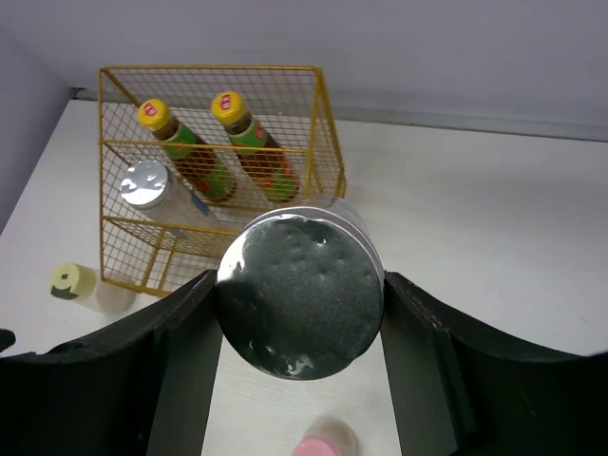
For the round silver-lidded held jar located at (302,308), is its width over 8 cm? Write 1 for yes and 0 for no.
0
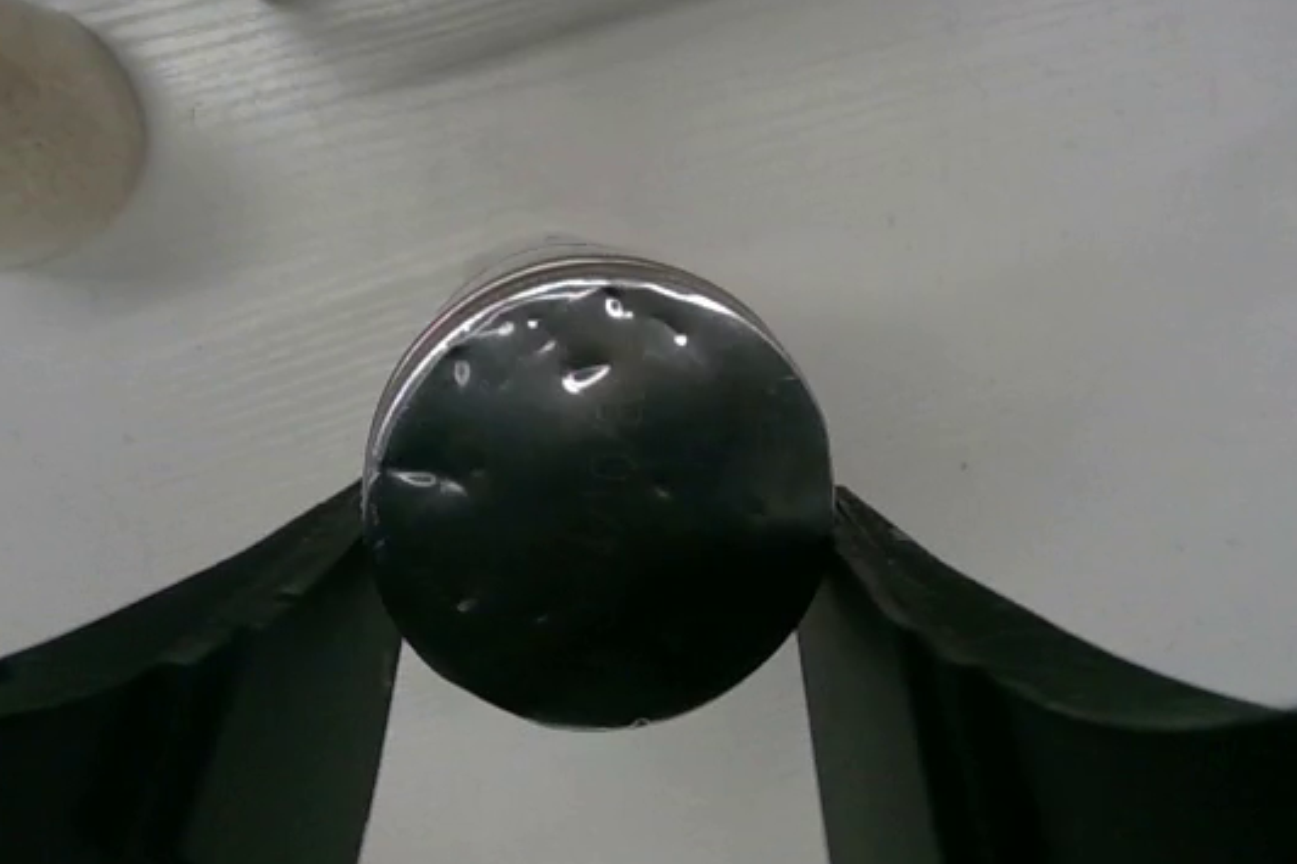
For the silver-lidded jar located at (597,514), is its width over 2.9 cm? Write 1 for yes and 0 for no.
1
